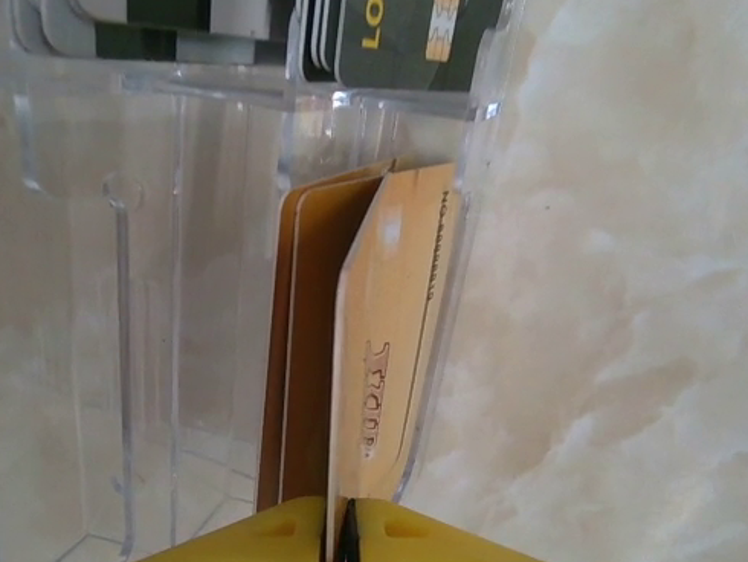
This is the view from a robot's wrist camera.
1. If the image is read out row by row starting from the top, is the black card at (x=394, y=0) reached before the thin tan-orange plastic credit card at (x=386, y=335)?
yes
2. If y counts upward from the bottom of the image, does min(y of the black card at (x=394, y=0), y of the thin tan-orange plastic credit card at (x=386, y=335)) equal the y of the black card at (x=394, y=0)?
no
